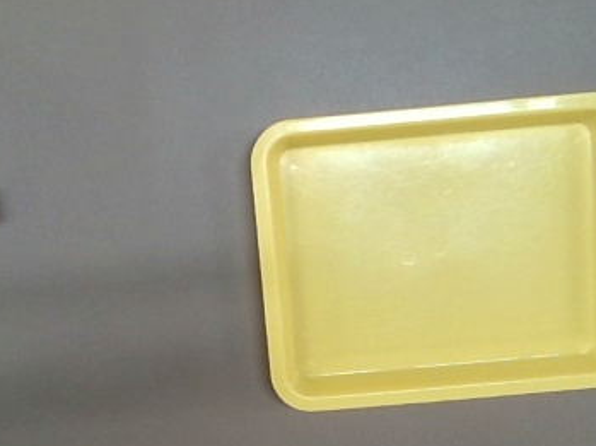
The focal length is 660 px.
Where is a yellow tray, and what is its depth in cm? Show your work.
Pixel: (446, 248)
Edge pixels: (438, 108), (464, 397)
Size in pixels = √((464 - 438)² + (397 - 108)²) = 290 px
Physical size ≈ 26.2 cm
Distance from the camera = focal length × physical size / size in pixels = 660 × 26.2 / 290 = 59.6 cm
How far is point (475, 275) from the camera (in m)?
0.617
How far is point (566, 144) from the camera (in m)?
0.598
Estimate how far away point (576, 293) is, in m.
0.617
